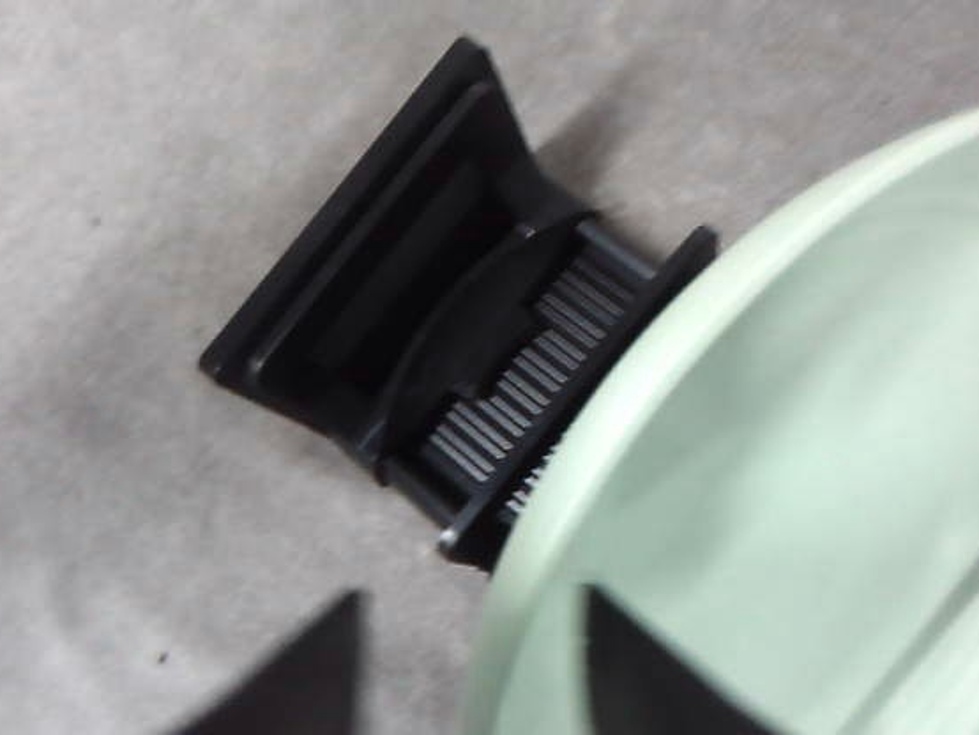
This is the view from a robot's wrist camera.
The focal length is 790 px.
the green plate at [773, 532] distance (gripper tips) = 2.7in
